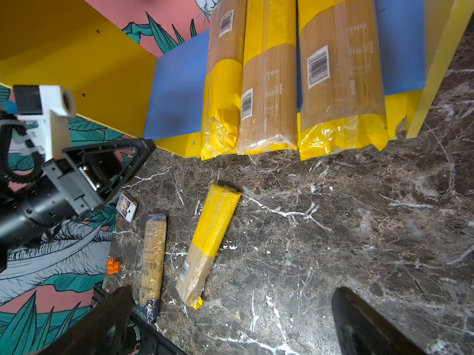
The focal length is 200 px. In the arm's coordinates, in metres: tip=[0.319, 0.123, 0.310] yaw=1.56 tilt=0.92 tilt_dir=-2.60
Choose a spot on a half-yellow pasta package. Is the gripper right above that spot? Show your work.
Half-yellow pasta package: pixel (343, 110)
Going straight down, the gripper lands at: (332, 260)
Gap right in the picture ≈ 0.053 m
Gap up in the picture ≈ 0.144 m
Picture right, in the arm's axes = (cos(yaw), sin(yaw)) = (cos(1.56), sin(1.56)) = (0.011, 1.000)
Picture up, in the arm's axes = (-sin(yaw), cos(yaw)) = (-1.000, 0.011)
Move = gap right × picture right + gap up × picture up = 0.053 × (0.011, 1.000) + 0.144 × (-1.000, 0.011) = (-0.143, 0.055) m
New position = tip + move = (0.319, 0.123) + (-0.143, 0.055) = (0.176, 0.178) m
Length of the move = √((-0.143)² + 0.055²) = 0.153 m
Lined up (within 0.02 m)? 0.153 ≥ 0.02, so no
